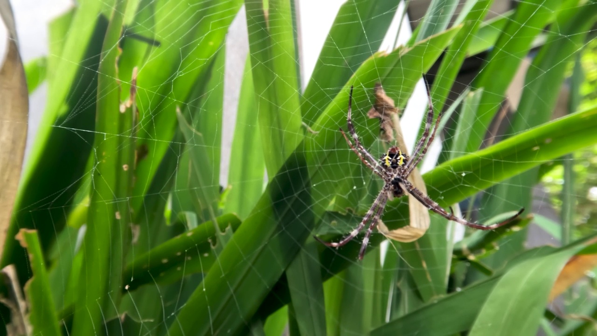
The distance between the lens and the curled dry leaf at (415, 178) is 4.4 inches.
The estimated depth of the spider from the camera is 4.8 inches.
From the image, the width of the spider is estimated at 2.0 inches.
